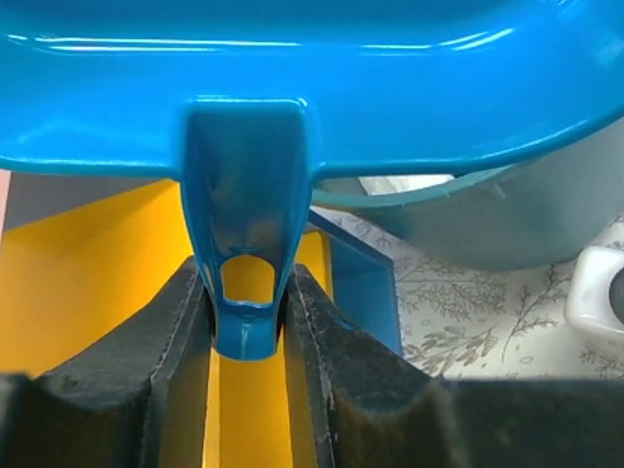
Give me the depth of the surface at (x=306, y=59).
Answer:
100 mm.
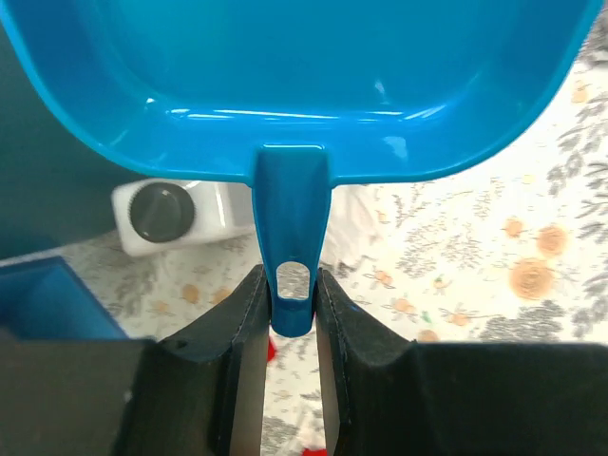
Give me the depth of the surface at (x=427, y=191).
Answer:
367 mm.
